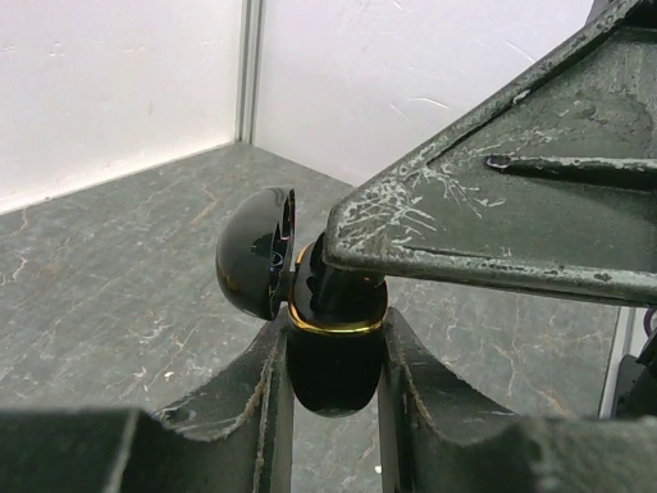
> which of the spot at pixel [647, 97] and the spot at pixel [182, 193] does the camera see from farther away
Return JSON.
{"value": "spot at pixel [182, 193]"}
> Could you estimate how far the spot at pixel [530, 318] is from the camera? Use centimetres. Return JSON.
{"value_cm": 61.2}
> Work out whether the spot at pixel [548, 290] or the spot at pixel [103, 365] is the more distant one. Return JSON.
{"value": "spot at pixel [103, 365]"}
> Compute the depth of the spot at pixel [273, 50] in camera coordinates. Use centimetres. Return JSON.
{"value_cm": 91.2}
